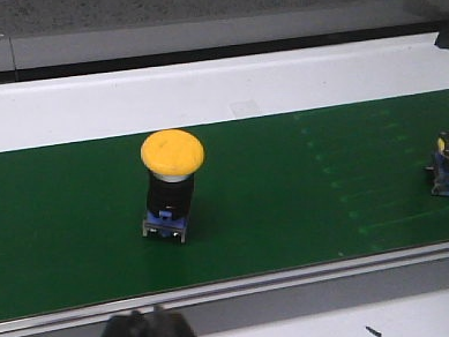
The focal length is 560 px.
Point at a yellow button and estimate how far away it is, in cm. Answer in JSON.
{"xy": [171, 151], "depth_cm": 32.9}
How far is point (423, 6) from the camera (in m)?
0.649
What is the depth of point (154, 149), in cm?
33.0
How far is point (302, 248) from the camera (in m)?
0.380
